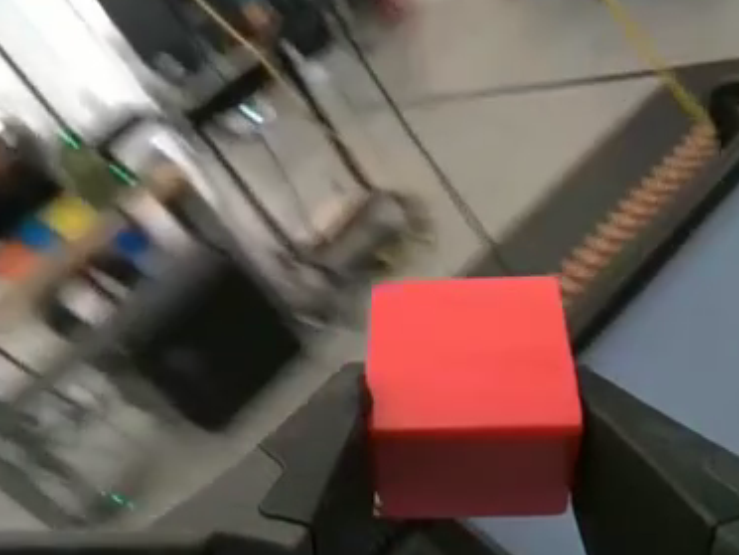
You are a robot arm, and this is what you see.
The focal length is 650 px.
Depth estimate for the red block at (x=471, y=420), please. About 0.3 feet from the camera.
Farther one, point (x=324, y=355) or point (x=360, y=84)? Point (x=360, y=84), by depth.
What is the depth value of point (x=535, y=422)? 0.3 feet from the camera.
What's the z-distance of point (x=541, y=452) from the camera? Estimated at 0.3 feet.
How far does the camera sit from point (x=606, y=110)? Roughly 9.0 feet from the viewpoint.
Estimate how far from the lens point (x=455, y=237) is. Point (x=455, y=237) sits about 8.4 feet away.
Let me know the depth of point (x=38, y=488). Its depth is about 7.6 feet.
